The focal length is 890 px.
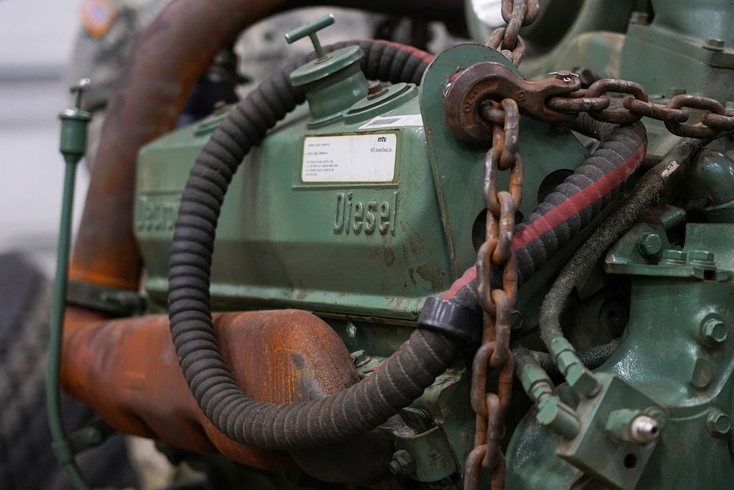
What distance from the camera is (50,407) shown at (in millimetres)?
1690

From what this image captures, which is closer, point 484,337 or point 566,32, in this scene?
point 484,337

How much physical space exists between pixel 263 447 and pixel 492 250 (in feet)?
1.29

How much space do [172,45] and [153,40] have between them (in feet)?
0.16

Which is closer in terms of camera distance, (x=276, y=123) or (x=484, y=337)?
(x=484, y=337)

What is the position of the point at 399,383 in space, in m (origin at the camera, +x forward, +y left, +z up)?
(1.00, -0.04, -0.15)

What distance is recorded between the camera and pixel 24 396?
2264 mm

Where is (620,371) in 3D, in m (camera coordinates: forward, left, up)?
(1.11, -0.31, -0.16)

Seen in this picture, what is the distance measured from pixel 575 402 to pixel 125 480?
1788 mm

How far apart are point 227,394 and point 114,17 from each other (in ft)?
7.51

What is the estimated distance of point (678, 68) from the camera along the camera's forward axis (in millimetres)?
1331

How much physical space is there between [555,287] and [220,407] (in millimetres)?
458

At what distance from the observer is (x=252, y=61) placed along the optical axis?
3176 millimetres

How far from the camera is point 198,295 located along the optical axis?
130 centimetres

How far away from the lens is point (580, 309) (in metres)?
1.21

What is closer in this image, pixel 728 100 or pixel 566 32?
pixel 728 100

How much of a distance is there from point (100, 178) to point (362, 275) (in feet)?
2.95

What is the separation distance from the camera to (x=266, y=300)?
144 centimetres

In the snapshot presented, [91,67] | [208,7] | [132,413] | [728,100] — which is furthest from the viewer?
[91,67]

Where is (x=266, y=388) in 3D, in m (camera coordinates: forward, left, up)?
(1.22, 0.14, -0.20)

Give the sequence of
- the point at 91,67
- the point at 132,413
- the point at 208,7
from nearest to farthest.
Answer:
the point at 132,413 → the point at 208,7 → the point at 91,67

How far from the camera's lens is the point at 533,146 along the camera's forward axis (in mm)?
1143

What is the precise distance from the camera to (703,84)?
4.24 ft
